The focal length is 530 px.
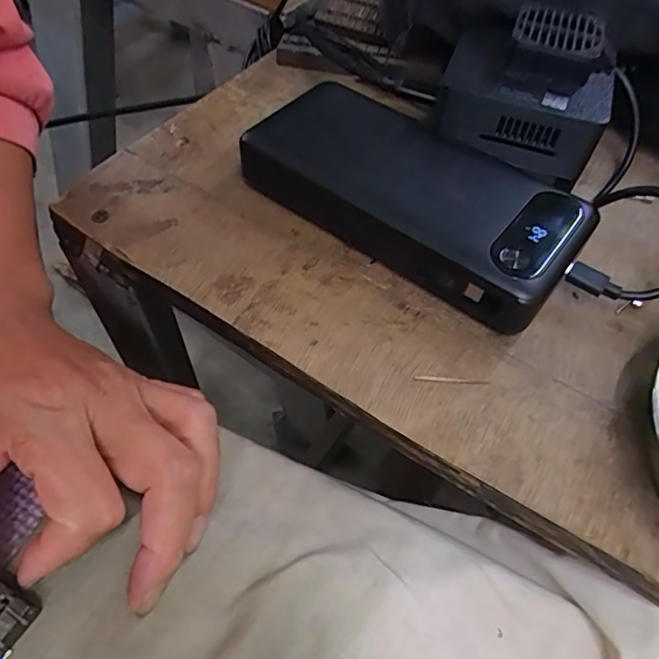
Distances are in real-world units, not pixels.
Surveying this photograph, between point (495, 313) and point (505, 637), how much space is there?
0.119m

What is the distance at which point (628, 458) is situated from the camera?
0.192 metres

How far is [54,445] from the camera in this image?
0.545 feet

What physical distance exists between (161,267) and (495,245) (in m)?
0.144

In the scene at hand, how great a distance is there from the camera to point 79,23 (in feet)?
2.200

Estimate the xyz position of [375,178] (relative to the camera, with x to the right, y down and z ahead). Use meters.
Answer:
(0.021, -0.067, 0.237)

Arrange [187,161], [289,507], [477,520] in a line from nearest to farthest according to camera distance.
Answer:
[289,507] < [477,520] < [187,161]

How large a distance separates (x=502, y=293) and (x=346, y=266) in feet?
0.229

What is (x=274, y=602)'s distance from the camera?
0.183 m

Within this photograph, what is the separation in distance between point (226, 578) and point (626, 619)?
0.139m

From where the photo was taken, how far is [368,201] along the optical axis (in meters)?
0.230

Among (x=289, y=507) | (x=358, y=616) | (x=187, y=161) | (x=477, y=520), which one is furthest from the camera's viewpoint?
(x=187, y=161)

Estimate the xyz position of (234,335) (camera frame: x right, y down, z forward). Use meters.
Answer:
(-0.040, 0.002, 0.226)

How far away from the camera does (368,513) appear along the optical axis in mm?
212

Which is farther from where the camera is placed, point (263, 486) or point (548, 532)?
point (263, 486)

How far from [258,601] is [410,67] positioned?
0.294 metres

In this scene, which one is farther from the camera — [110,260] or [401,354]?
[110,260]

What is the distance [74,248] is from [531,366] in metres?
0.224

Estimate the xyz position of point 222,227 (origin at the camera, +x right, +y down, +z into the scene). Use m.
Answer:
(-0.051, -0.049, 0.254)

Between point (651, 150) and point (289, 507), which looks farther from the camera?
point (651, 150)

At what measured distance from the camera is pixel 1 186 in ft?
0.801

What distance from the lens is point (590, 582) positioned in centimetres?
19.4

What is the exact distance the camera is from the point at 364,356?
214 millimetres
